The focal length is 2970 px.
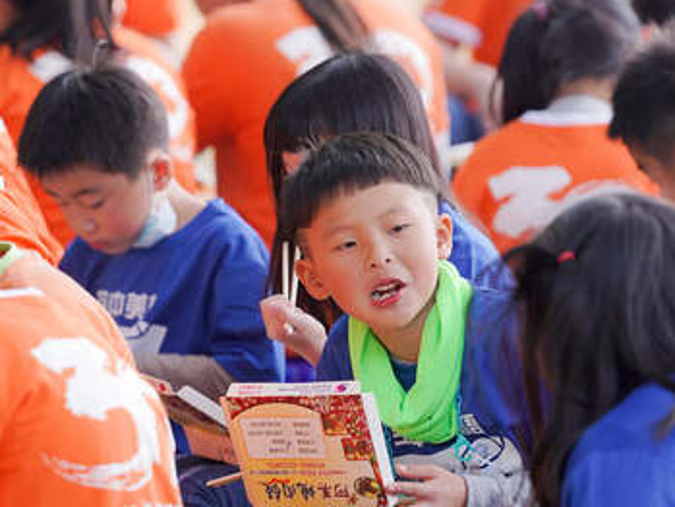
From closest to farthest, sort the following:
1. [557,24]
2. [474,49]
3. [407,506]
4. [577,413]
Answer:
[577,413], [407,506], [557,24], [474,49]

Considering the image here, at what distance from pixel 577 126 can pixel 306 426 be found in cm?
275

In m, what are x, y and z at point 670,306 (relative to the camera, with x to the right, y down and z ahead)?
(0.43, 0.07, 3.88)

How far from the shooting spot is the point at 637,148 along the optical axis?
6.79m

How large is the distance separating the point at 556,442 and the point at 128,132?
2.15m

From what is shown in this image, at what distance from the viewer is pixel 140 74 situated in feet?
22.9

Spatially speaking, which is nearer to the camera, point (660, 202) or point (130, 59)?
point (660, 202)

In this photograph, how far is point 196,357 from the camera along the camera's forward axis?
6028 millimetres

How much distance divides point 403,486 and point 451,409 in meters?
0.37

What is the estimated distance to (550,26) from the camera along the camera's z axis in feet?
24.8

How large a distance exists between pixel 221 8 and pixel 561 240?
4.84m

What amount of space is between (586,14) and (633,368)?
3700mm

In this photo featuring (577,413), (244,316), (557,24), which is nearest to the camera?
(577,413)

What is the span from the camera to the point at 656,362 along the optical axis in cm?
388

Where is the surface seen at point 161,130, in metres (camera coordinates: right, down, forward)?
(-0.36, -0.25, 6.06)

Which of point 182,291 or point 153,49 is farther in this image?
point 153,49

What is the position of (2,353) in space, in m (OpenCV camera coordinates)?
(-0.44, 0.13, 3.93)

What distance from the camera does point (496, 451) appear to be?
4911 millimetres

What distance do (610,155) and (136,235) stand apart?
1553 millimetres

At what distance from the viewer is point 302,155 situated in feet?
19.6

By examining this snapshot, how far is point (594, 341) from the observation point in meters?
3.88

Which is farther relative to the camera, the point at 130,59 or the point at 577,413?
the point at 130,59

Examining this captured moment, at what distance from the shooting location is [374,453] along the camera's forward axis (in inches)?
184
